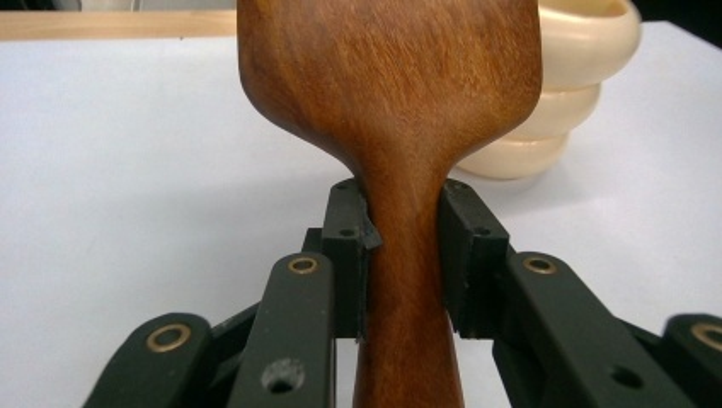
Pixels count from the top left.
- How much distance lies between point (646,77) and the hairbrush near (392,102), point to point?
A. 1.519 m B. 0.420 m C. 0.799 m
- B. 0.420 m
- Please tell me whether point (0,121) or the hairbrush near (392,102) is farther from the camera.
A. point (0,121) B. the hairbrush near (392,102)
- A. point (0,121)
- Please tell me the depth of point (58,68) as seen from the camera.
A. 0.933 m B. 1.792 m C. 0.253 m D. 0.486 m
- C. 0.253 m
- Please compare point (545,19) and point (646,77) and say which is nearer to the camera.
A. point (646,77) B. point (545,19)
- B. point (545,19)
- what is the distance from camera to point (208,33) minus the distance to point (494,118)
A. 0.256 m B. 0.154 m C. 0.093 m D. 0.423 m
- A. 0.256 m
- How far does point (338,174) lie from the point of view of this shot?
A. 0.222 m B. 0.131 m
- A. 0.222 m
